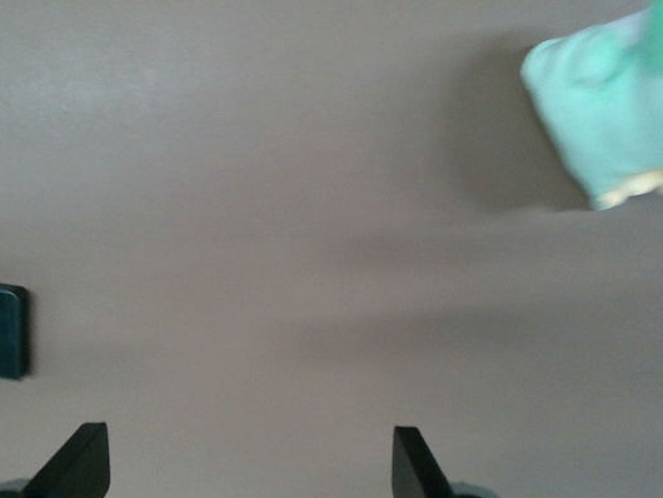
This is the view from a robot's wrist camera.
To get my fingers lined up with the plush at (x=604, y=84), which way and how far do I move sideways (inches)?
It's 8.0 inches to the right.
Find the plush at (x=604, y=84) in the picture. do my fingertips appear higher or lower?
The fingertips are lower in the picture.
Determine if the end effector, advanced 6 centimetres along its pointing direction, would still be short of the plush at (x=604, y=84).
Yes
